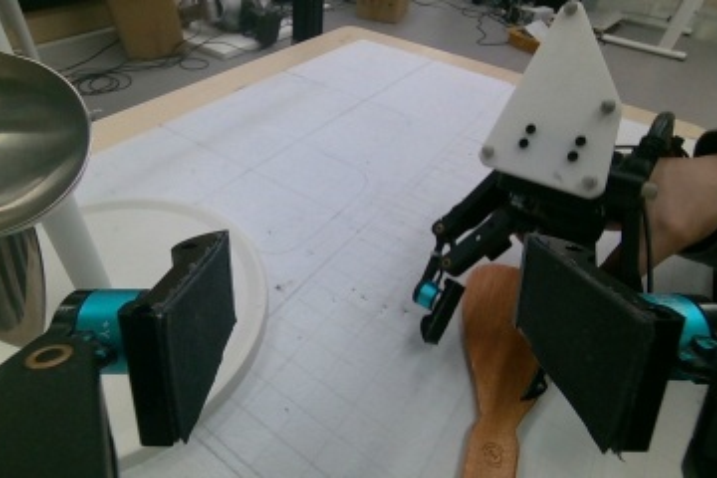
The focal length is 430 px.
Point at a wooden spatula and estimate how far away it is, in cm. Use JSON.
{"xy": [504, 363], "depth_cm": 26.2}
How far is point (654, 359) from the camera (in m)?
0.063
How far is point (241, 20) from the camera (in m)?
2.385
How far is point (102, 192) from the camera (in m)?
0.367
